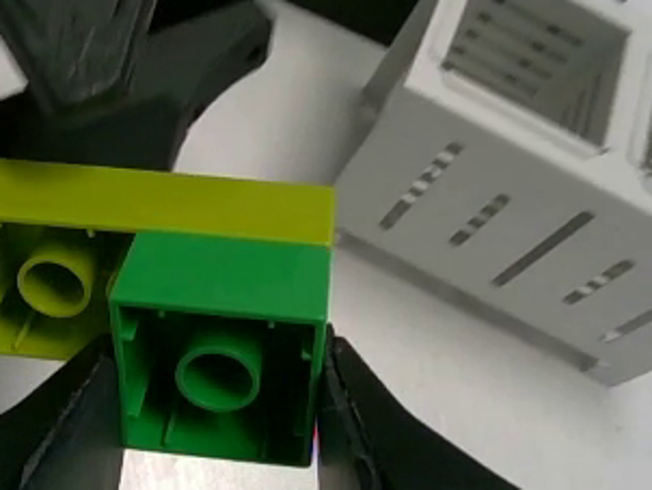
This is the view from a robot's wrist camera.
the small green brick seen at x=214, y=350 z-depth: 12.3 cm
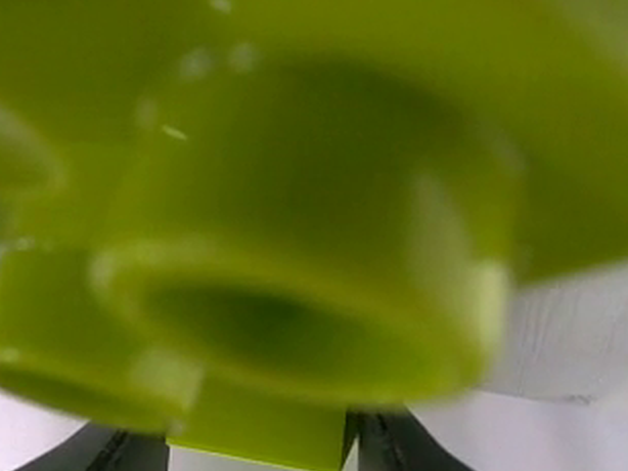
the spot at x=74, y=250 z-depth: 6.0 cm
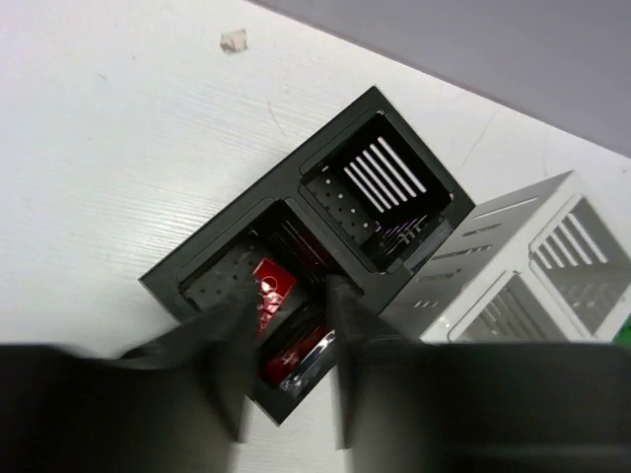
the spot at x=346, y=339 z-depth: 8.5 cm
